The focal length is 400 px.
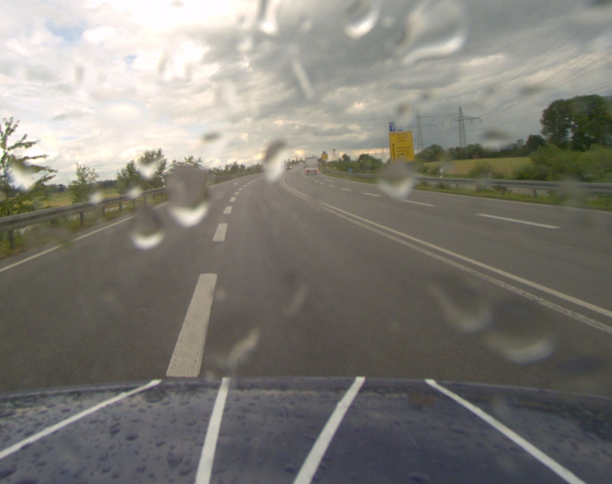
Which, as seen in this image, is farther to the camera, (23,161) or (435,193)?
(435,193)

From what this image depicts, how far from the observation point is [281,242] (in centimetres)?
937

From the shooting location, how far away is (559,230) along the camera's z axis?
1117cm

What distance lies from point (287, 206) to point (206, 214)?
458 cm

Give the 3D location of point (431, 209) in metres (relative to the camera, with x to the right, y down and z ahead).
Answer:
(4.48, -1.28, 15.97)

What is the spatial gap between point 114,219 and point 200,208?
4466 millimetres

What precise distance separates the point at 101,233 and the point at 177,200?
39.1ft

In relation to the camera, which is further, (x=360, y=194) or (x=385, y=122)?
(x=385, y=122)

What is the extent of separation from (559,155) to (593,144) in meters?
2.72

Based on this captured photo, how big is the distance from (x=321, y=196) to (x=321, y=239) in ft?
46.7

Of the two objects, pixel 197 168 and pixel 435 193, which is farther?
pixel 197 168

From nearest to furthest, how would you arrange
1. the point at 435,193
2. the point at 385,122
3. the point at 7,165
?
1. the point at 7,165
2. the point at 435,193
3. the point at 385,122

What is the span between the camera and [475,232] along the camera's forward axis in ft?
35.5

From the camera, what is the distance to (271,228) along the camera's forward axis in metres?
11.5

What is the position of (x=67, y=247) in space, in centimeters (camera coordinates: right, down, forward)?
(-558, 20, 851)

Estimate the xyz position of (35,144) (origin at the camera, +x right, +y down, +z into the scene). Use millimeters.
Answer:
(-13103, -4512, 16653)

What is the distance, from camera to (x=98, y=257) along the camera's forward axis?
762 centimetres

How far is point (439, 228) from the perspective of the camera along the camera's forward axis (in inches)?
453

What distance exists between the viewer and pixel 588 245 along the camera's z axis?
9.19 m

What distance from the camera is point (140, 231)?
11002mm

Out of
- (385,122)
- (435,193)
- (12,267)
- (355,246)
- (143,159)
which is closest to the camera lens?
(12,267)

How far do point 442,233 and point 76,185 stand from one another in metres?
25.3

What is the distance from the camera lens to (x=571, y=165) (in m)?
42.9
